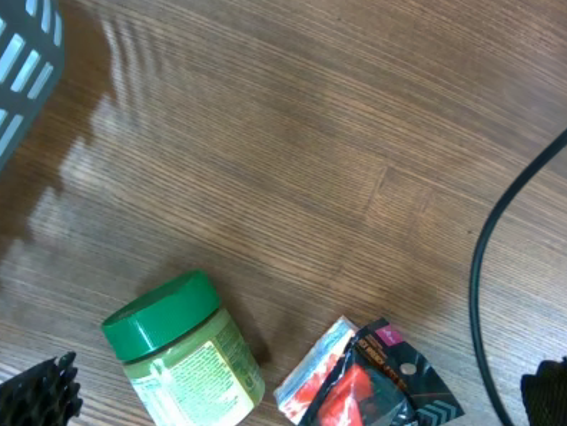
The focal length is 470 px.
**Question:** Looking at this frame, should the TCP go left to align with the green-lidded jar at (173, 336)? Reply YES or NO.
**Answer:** YES

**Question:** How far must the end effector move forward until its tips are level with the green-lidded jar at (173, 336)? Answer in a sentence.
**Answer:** Counting only the direction the gripper points, the green-lidded jar at (173, 336) is ahead of the jaw tips by 122 millimetres.

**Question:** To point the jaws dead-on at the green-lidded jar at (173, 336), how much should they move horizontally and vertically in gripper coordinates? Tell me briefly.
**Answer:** Go 66 millimetres left and 88 millimetres down.

